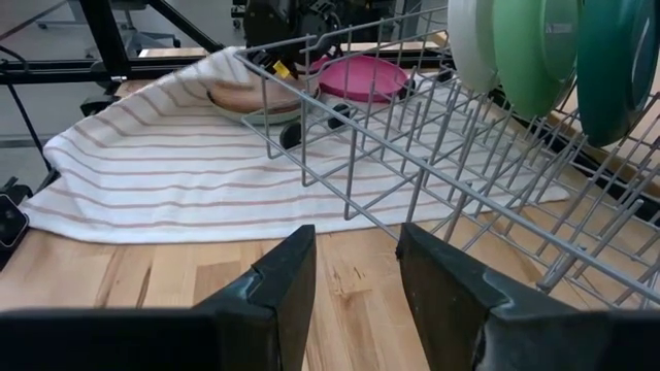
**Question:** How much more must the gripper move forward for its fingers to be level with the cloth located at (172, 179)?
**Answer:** 0.319 meters

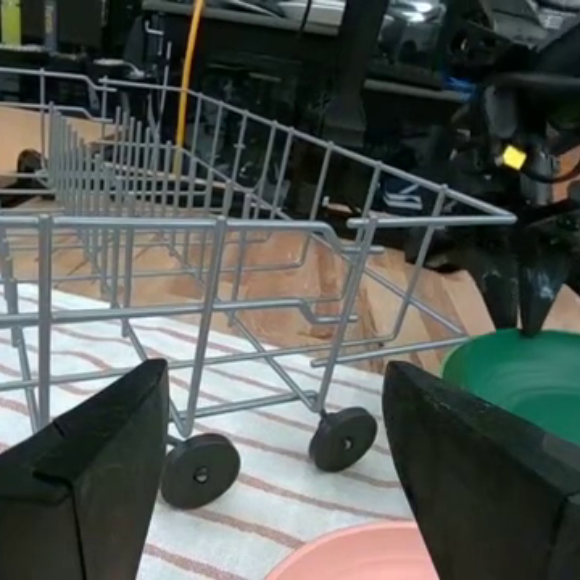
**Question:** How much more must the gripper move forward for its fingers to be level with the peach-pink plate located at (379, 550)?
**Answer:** 0.070 meters

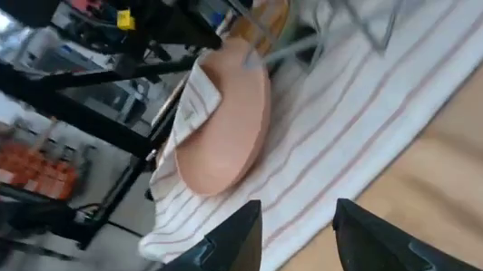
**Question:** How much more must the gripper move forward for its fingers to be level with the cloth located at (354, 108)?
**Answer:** 0.172 meters

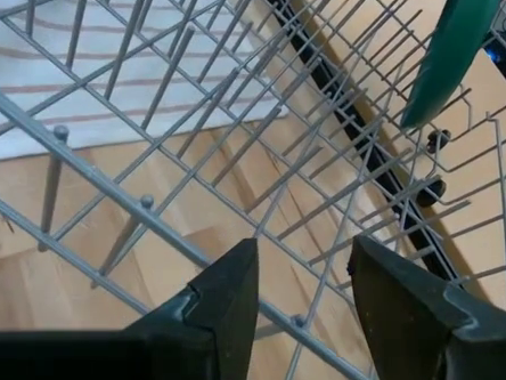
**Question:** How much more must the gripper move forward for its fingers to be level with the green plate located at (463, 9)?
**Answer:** 0.259 meters

